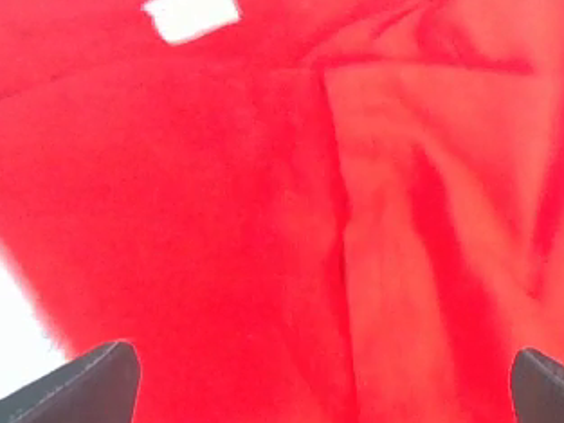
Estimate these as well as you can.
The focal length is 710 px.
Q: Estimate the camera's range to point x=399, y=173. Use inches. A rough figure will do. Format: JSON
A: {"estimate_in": 10}
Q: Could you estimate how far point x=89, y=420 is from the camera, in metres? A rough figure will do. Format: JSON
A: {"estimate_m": 0.12}
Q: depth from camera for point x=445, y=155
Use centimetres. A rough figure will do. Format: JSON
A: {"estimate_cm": 25}
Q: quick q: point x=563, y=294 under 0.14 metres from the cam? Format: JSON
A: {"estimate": false}
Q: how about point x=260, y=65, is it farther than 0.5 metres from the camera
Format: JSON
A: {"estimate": false}
